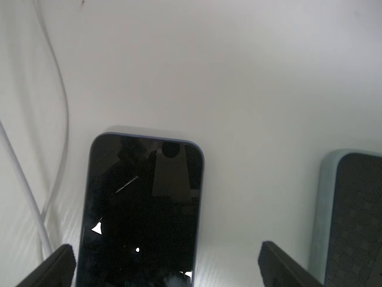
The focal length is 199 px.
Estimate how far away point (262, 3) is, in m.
0.142
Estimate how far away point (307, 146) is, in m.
0.134
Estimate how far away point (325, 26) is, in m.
0.140
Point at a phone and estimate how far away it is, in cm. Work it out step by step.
Location: (144, 213)
Opposite edges: (81, 226), (197, 236)
Size in the image = √((197 − 81)² + (236 − 226)²) = 116 px
Physical size ≈ 7.2 cm
Depth = focal length × physical size ÷ size in the image = 199 × 7.2 ÷ 116 = 12.4 cm
